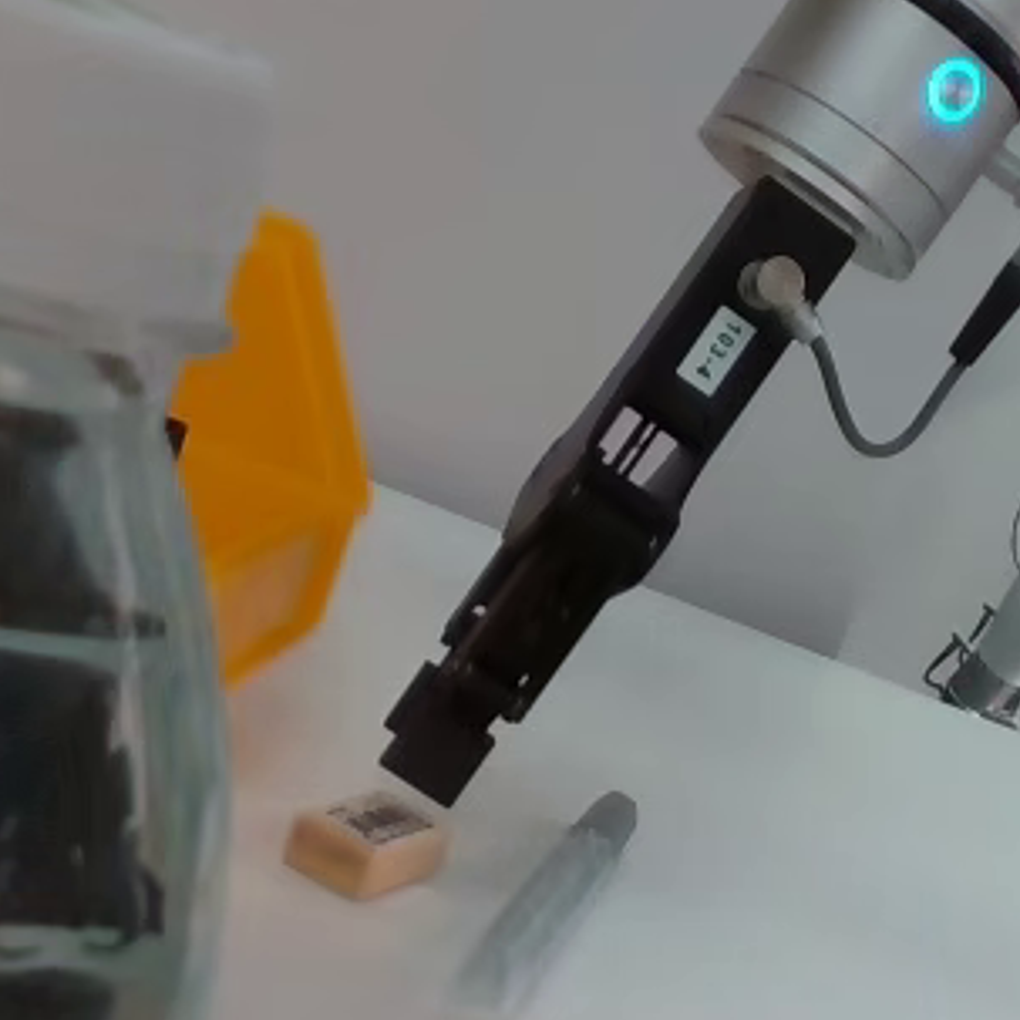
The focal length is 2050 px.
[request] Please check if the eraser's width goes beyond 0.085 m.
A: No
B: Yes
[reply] A
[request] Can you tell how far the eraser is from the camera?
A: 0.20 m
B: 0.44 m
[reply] B
